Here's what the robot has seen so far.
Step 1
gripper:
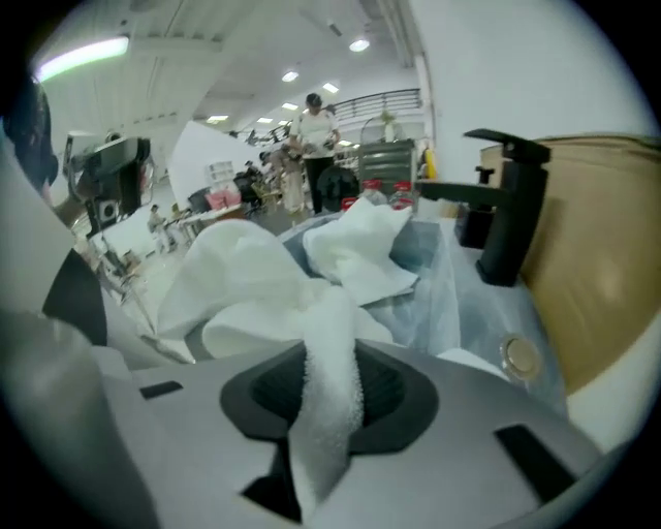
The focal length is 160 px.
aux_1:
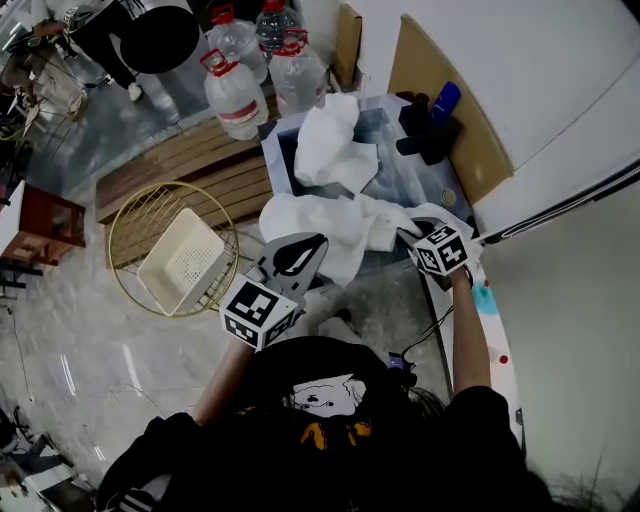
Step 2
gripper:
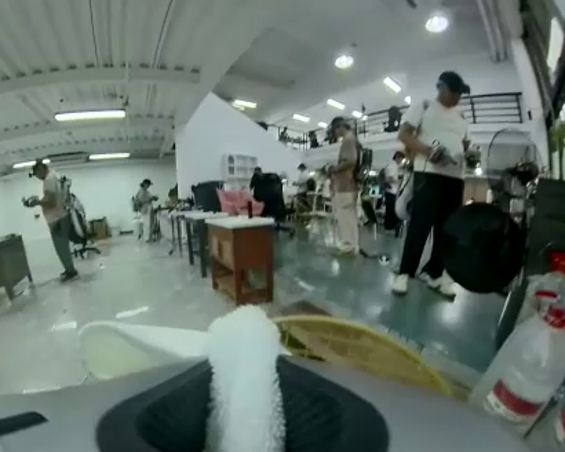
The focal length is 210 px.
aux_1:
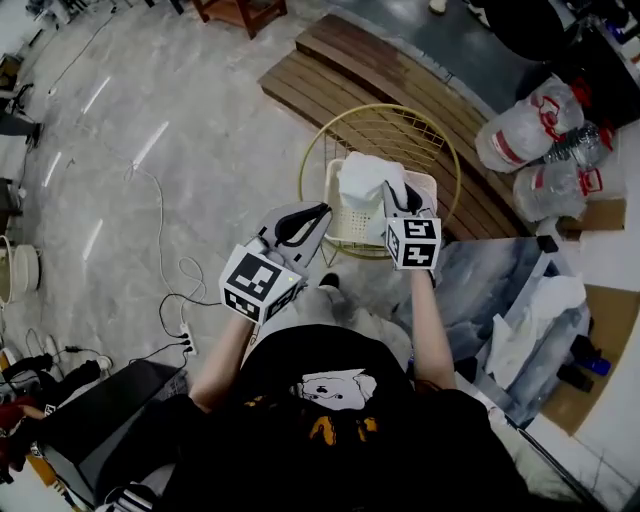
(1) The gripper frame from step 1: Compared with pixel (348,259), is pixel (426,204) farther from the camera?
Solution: Yes
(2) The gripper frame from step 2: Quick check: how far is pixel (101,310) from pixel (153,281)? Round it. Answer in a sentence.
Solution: Going straight from pixel (101,310) to pixel (153,281) covers 31in.
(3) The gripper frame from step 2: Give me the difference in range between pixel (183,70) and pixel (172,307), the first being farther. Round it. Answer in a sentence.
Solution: The extra depth of pixel (183,70) over pixel (172,307) is 32in.
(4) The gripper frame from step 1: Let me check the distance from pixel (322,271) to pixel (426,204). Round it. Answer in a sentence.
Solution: Between pixel (322,271) and pixel (426,204), the distance is 39in.
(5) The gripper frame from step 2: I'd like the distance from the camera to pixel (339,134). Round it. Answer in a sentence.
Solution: The scene depth at pixel (339,134) is 93in.
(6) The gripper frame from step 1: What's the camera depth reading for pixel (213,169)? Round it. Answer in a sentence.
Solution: Seen from the camera, pixel (213,169) lies at a depth of 157in.
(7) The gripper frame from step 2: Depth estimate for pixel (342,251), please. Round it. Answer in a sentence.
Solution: Seen from the camera, pixel (342,251) lies at a depth of 98in.
